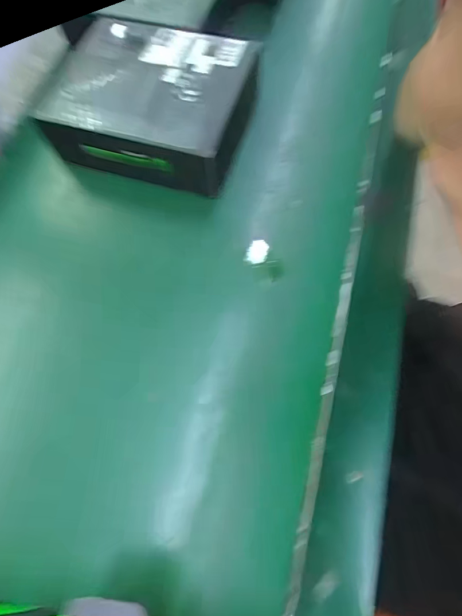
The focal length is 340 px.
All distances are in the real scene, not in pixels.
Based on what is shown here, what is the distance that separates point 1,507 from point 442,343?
0.62 meters

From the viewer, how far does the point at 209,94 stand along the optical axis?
0.32 m

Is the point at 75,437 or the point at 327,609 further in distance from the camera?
the point at 75,437

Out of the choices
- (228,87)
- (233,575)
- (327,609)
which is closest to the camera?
(327,609)

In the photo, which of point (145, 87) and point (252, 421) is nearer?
point (145, 87)

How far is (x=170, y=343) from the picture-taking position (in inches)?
19.90

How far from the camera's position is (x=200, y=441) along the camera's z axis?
1.747 feet

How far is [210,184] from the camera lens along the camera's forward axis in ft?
1.06

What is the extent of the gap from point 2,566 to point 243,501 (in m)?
0.33

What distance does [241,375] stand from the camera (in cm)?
51.9

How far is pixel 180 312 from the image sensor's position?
18.88 inches

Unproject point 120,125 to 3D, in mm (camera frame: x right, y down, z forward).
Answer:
(-100, -164, 302)

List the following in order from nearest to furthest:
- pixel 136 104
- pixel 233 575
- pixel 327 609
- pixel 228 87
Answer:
pixel 327 609 < pixel 136 104 < pixel 228 87 < pixel 233 575

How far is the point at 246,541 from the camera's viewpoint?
1.602 feet

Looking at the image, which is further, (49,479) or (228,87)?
(49,479)

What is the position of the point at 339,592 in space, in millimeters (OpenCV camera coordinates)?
(72, 190, 225)

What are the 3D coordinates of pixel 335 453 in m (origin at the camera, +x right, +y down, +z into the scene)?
(0.079, 0.111, 0.256)

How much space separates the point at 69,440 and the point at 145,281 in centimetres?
27.3

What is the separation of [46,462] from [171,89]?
0.51 m

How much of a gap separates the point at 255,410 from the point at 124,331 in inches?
9.24

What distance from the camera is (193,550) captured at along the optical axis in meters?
0.49

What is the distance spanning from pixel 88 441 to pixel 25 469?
88 millimetres

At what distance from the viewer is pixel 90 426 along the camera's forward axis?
0.52 metres
